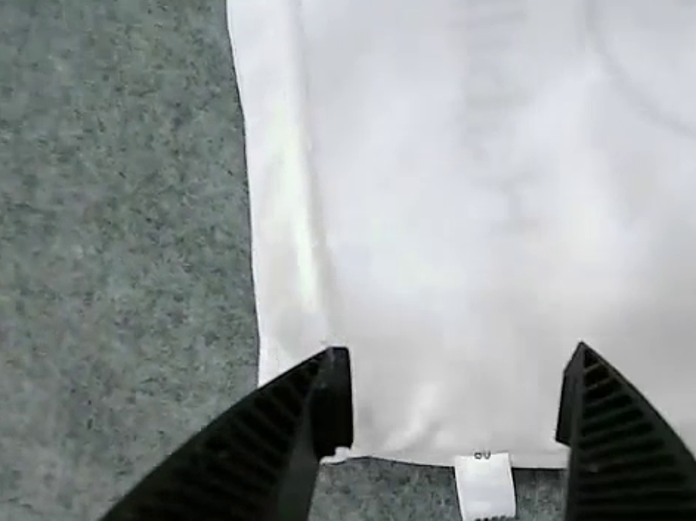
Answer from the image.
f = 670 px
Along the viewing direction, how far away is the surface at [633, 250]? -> 178 mm.
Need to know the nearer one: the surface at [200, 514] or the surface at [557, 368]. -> The surface at [200, 514].
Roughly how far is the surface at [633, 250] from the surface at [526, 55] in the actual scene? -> 60 mm.
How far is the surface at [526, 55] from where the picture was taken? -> 182 mm.
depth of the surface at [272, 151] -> 195 mm.
